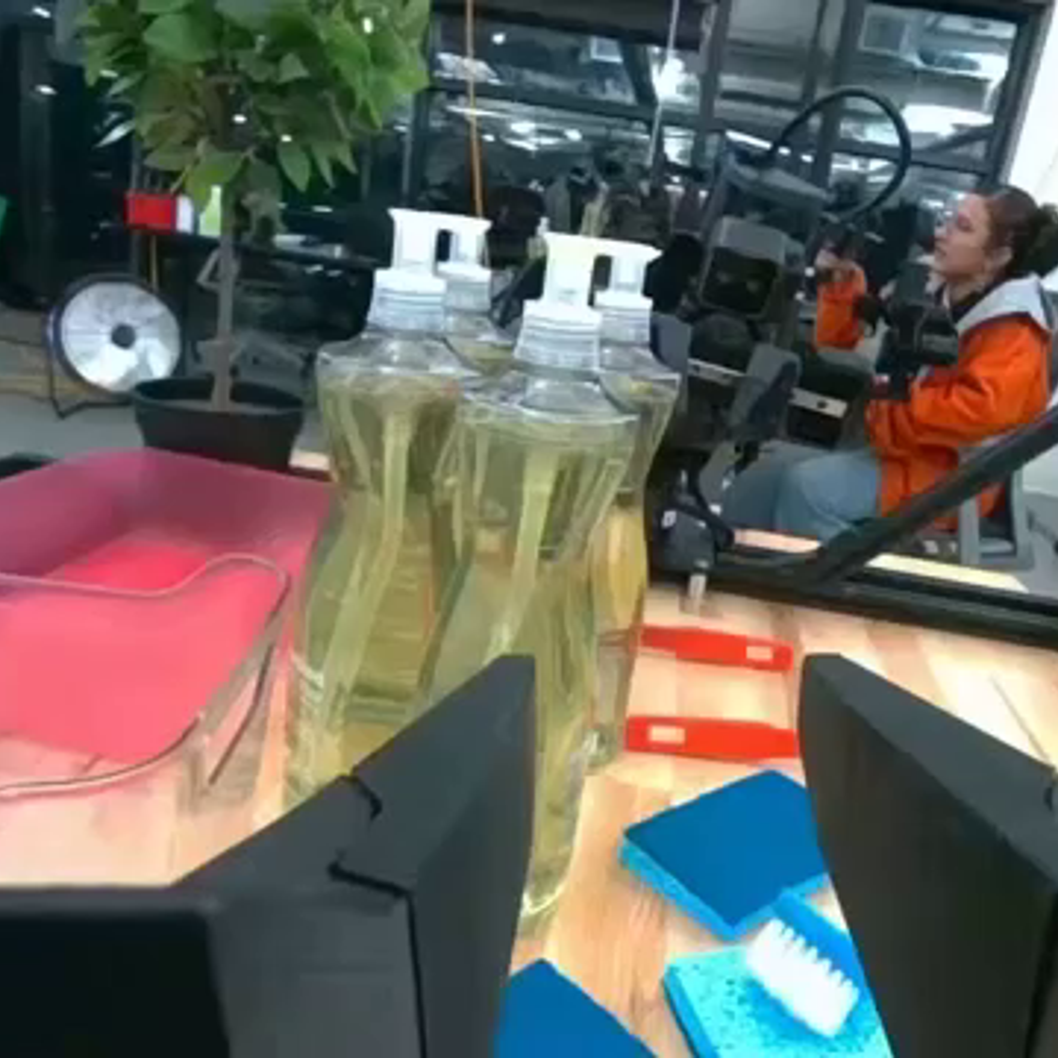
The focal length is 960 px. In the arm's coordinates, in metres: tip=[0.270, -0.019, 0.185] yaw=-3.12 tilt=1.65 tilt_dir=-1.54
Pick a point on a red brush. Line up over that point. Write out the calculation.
Red brush: at (689, 736)
Where the gripper would land: below the picture
Offset right in the picture ≈ 0.063 m
Offset up in the picture ≈ 0.352 m
Picture right, in the arm's axes = (cos(yaw), sin(yaw)) = (cos(-3.12), sin(-3.12)) = (-1.000, -0.022)
Picture up, in the arm's axes = (-sin(yaw), cos(yaw)) = (0.022, -1.000)
Move = offset right × picture right + offset up × picture up = 0.063 × (-1.000, -0.022) + 0.352 × (0.022, -1.000) = (-0.055, -0.353) m
Goal = tip + move = (0.270, -0.019) + (-0.055, -0.353) = (0.215, -0.372) m
Distance to move = √((-0.055)² + (-0.353)²) = 0.357 m
Lined up before the move (within 0.02 m)? 0.357 ≥ 0.02, so no
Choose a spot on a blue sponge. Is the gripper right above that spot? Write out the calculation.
Blue sponge: at (730, 853)
Where the gripper would land: below the picture
Offset right in the picture ≈ 0.070 m
Offset up in the picture ≈ 0.251 m
Picture right, in the arm's axes = (cos(yaw), sin(yaw)) = (cos(-3.12), sin(-3.12)) = (-1.000, -0.022)
Picture up, in the arm's axes = (-sin(yaw), cos(yaw)) = (0.022, -1.000)
Move = offset right × picture right + offset up × picture up = 0.070 × (-1.000, -0.022) + 0.251 × (0.022, -1.000) = (-0.064, -0.253) m
Goal = tip + move = (0.270, -0.019) + (-0.064, -0.253) = (0.206, -0.272) m
Distance to move = √((-0.064)² + (-0.253)²) = 0.261 m
Lined up (within 0.02 m)? 0.261 ≥ 0.02, so no
